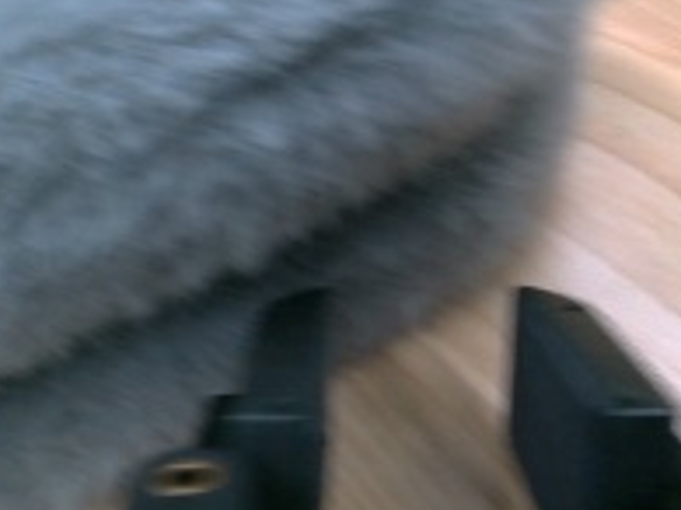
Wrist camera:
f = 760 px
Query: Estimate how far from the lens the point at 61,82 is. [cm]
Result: 8.0 centimetres, roughly.
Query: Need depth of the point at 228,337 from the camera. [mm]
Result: Depth: 94 millimetres.
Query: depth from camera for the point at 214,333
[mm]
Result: Roughly 93 millimetres.
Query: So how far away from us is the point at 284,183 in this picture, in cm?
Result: The point at 284,183 sits about 9.0 centimetres away.
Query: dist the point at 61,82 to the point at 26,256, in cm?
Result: Approximately 1.9 centimetres.
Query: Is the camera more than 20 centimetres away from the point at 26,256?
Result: no
